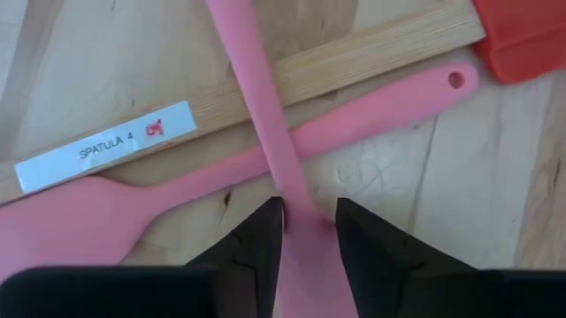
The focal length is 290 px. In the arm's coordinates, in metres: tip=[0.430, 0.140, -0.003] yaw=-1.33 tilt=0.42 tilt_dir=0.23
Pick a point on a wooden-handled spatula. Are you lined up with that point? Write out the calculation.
Wooden-handled spatula: at (292, 74)
Where the gripper would land: (311, 209)
Error right in the image ≈ -0.007 m
Error up in the image ≈ 0.053 m
Image right, in the arm's axes = (cos(yaw), sin(yaw)) = (cos(-1.33), sin(-1.33)) = (0.238, -0.971)
Image up, in the arm's axes = (-sin(yaw), cos(yaw)) = (0.971, 0.238)
Move = error right · image right + error up · image up = -0.007 · (0.238, -0.971) + 0.053 · (0.971, 0.238) = (0.050, 0.019) m
New position = tip + move = (0.430, 0.140) + (0.050, 0.019) = (0.480, 0.159) m
Length of the move = √(0.050² + 0.019²) = 0.053 m
Lined up (within 0.02 m)? 0.053 ≥ 0.02, so no
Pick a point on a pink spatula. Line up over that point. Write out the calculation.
Pink spatula: at (354, 119)
Where the gripper would land: (311, 209)
Error right in the image ≈ 0.018 m
Error up in the image ≈ 0.036 m
Image right, in the arm's axes = (cos(yaw), sin(yaw)) = (cos(-1.33), sin(-1.33)) = (0.238, -0.971)
Image up, in the arm's axes = (-sin(yaw), cos(yaw)) = (0.971, 0.238)
Move = error right · image right + error up · image up = 0.018 · (0.238, -0.971) + 0.036 · (0.971, 0.238) = (0.039, -0.009) m
New position = tip + move = (0.430, 0.140) + (0.039, -0.009) = (0.469, 0.131) m
Length of the move = √(0.039² + (-0.009)²) = 0.040 m
Already lined up (within 0.02 m)? 0.040 ≥ 0.02, so no
